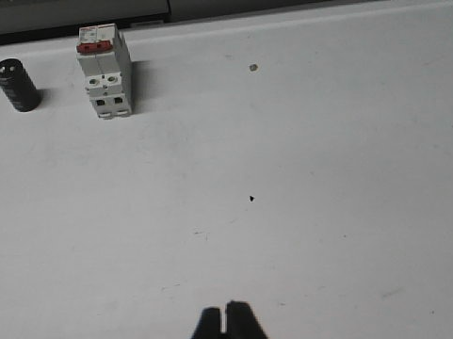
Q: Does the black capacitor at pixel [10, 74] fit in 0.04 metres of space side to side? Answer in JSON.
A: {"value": true}
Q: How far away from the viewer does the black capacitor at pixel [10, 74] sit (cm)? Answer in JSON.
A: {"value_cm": 45.3}
